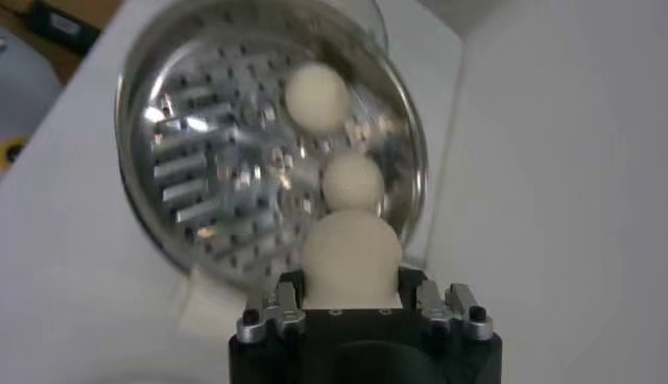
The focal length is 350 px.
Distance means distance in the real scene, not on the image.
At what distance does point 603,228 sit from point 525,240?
100 millimetres

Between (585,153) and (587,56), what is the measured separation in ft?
0.576

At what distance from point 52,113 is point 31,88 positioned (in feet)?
1.870

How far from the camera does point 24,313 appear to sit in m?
0.361

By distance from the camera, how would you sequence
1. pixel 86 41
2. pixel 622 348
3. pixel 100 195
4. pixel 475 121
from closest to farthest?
pixel 622 348, pixel 100 195, pixel 475 121, pixel 86 41

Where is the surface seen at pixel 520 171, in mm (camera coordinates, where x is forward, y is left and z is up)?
(558, -300, 43)

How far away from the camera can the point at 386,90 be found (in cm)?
40.3

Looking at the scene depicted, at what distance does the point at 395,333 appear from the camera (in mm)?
150

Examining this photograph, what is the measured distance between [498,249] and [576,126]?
0.707 ft

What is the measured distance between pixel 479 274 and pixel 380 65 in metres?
0.359

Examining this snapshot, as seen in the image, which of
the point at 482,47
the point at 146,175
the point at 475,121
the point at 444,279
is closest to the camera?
the point at 146,175

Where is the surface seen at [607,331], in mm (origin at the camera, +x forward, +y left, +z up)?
(381, -304, -149)

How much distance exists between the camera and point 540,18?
655 mm

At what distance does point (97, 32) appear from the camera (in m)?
1.052

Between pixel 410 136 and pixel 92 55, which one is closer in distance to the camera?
pixel 410 136

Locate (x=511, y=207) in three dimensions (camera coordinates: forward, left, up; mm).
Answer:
(545, -279, -14)

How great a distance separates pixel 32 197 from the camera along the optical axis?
1.258 feet

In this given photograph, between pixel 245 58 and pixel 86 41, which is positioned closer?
pixel 245 58

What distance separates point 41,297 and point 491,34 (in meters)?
0.904

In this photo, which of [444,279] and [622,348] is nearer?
[622,348]

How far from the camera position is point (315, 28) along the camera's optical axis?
0.383 metres

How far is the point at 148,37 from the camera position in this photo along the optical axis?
27.0cm

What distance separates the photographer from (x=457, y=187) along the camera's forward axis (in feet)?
2.167
